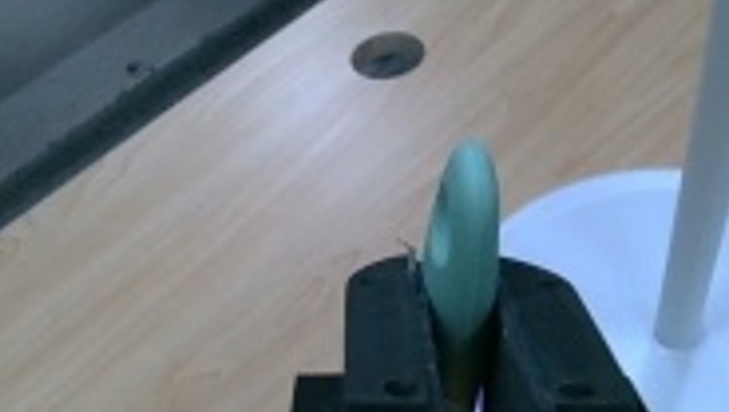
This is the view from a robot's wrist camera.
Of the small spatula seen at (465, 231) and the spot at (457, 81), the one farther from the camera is the spot at (457, 81).
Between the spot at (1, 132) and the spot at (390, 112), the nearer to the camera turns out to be the spot at (390, 112).
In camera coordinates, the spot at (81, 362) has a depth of 0.44 m.
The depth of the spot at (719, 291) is 0.40 m.
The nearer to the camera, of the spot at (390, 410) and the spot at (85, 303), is the spot at (390, 410).
